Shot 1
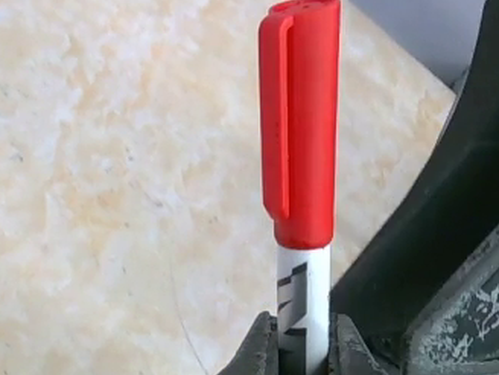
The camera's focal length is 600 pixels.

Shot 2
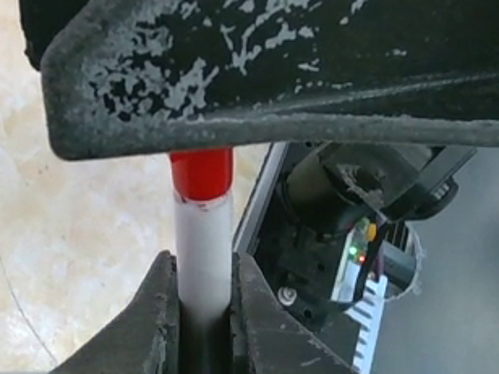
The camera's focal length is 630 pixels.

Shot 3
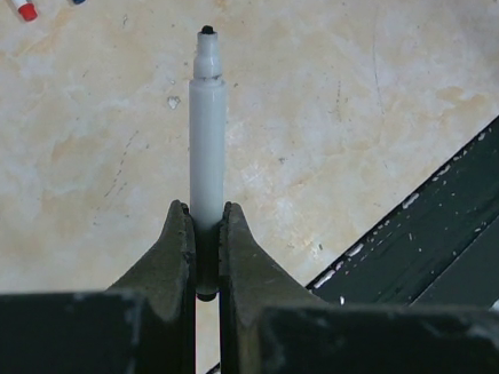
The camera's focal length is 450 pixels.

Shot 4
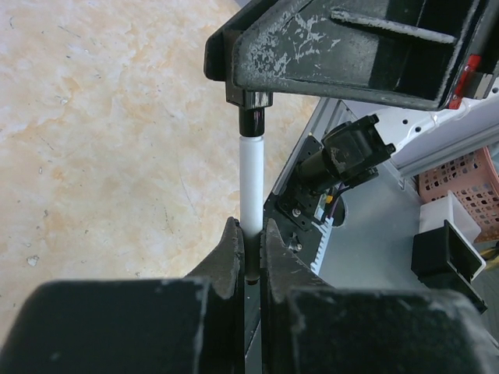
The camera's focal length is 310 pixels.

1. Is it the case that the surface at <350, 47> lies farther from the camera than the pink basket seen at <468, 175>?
No
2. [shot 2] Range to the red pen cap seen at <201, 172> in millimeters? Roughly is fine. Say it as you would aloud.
Ninety-two millimetres
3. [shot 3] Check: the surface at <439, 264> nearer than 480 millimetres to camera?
Yes
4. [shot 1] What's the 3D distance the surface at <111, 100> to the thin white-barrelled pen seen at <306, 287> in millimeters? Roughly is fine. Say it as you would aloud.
Three hundred ninety-two millimetres
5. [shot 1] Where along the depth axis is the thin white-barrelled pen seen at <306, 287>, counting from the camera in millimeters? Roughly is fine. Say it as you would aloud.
One hundred four millimetres
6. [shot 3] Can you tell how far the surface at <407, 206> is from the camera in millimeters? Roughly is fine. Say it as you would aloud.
Three hundred seventy millimetres
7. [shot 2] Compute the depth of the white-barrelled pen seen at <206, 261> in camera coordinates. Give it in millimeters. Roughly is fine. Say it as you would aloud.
One hundred four millimetres
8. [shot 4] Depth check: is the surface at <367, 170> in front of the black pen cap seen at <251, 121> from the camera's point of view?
No
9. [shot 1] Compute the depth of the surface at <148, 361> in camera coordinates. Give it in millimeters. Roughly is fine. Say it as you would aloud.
Three hundred eighty-three millimetres
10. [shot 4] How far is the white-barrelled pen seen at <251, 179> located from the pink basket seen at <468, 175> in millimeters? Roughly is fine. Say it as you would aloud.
Seven hundred eighty-five millimetres
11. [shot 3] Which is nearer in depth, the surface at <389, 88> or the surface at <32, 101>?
The surface at <32, 101>
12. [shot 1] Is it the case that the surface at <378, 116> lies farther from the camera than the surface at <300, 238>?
Yes
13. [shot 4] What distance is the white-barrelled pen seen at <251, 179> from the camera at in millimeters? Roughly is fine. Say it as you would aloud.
One hundred twelve millimetres
